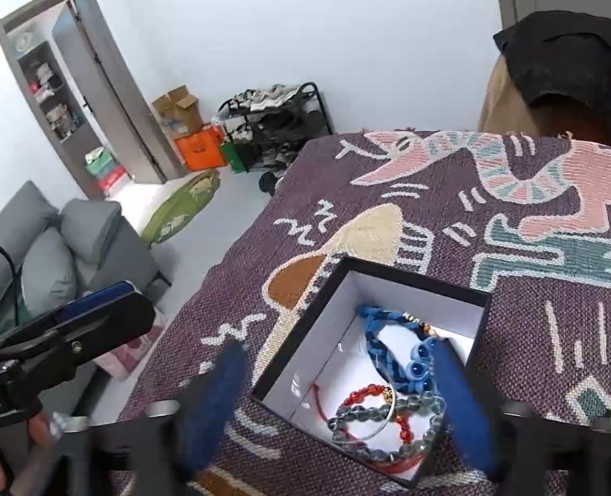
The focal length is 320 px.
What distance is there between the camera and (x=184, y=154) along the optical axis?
8.039ft

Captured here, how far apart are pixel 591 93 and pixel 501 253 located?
1.215 ft

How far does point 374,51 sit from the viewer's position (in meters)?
1.400

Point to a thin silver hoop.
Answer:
(389, 417)

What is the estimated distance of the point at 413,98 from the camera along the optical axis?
1507 mm

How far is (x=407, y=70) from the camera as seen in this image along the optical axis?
4.588 ft

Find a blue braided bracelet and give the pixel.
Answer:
[386,346]

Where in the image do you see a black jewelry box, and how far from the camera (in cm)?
(312, 335), 20.8 cm

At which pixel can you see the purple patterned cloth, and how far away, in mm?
(570, 319), 178 mm

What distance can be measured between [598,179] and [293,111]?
161.2 centimetres

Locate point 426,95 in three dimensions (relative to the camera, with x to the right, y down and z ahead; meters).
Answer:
(0.604, -0.797, 1.457)

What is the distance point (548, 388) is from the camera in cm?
15.4

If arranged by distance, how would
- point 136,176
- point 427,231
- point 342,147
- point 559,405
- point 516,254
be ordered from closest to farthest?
point 559,405, point 516,254, point 427,231, point 342,147, point 136,176

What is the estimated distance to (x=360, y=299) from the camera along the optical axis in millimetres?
244

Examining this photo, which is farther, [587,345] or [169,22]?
[169,22]

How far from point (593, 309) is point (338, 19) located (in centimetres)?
168.6

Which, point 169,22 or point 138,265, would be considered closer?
point 138,265

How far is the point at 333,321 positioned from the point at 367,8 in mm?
1599

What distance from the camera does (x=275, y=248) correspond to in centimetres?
34.2

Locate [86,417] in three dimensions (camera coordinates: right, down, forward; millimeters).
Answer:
(-1080, 784, 1135)

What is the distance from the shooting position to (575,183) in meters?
0.254
